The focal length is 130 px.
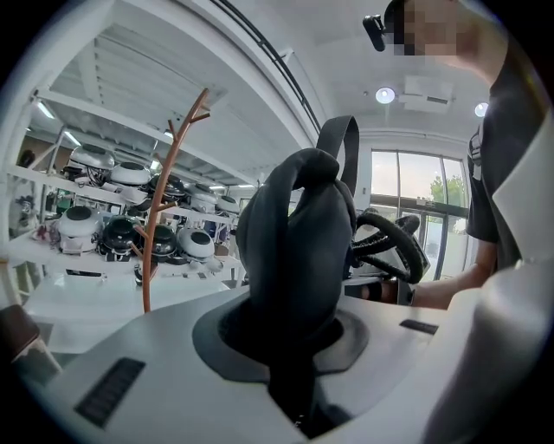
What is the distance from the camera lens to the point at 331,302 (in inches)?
2.84

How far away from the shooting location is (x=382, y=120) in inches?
106.02

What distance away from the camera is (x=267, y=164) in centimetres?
324.8

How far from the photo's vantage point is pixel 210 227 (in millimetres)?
1872

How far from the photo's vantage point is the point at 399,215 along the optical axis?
3.295 metres

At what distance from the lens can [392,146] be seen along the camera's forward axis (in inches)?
129.34

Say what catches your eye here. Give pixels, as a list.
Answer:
- coat rack (160,209)

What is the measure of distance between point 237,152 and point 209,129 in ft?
2.866

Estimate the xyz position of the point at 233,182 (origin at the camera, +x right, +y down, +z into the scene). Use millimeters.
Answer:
(-580, -495, 1580)

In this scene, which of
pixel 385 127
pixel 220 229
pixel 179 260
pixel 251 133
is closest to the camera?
pixel 179 260

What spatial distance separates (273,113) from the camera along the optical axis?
4.283ft

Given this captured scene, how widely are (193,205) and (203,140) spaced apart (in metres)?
2.312

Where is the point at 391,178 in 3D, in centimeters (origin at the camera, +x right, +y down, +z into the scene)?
(376.7, -144.4, 346.1)

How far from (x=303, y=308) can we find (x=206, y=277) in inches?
75.30

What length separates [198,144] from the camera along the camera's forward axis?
2513mm

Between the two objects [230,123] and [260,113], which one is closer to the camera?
[260,113]

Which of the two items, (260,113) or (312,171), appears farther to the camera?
(260,113)

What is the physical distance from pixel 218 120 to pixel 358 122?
3974 mm
